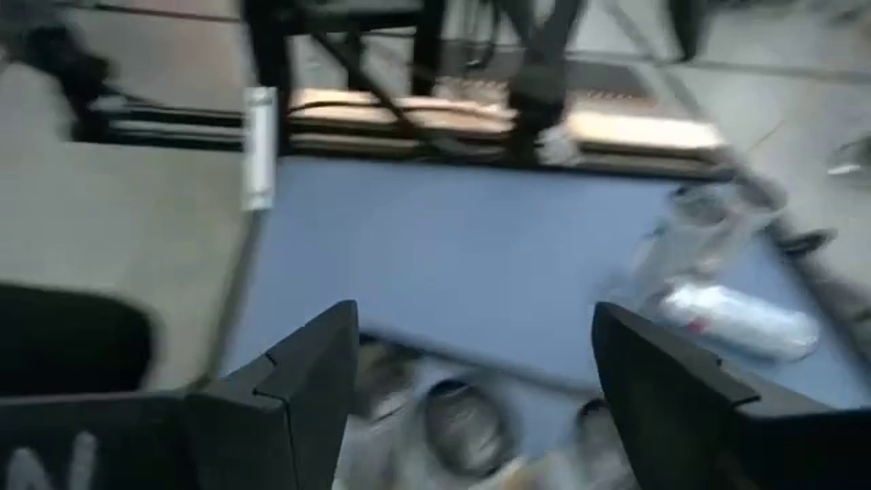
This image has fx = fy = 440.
**Question:** How wide is the silver can @ (x=772, y=332) where the fingers would close on it in cm?
**Answer:** 6.0 cm

**Question:** The silver can @ (x=772, y=332) — how long is it in cm?
**Answer:** 17.0 cm

**Question:** How far away from the viewer does the silver can @ (x=772, y=332) sit in cm?
**Answer:** 48.6 cm

